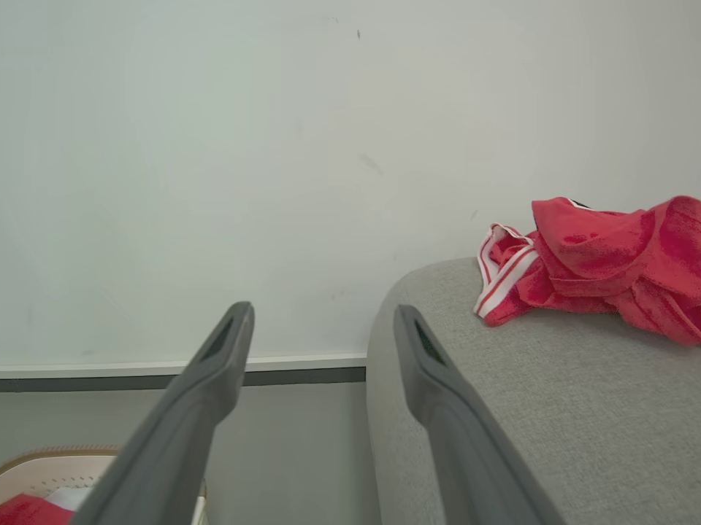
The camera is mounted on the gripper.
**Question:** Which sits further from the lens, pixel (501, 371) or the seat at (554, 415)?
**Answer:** pixel (501, 371)

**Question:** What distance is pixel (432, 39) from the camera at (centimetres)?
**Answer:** 46.9 centimetres

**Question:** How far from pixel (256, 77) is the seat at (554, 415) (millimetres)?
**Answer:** 493 millimetres

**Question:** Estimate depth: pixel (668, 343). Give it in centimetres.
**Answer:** 27.1 centimetres

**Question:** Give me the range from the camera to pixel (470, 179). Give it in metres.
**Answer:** 0.552 metres

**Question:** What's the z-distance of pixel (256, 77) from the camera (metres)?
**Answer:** 0.472 metres

